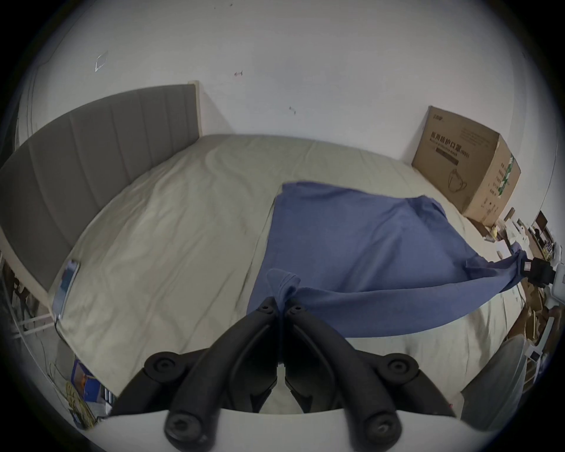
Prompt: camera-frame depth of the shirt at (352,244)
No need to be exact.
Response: 297 mm.

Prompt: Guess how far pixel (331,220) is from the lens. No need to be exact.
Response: 348 mm.

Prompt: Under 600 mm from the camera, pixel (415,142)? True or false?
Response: False.

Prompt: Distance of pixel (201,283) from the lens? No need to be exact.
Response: 224 mm.

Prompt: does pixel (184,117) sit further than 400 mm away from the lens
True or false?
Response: True.

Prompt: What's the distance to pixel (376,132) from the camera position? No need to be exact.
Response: 868 mm.

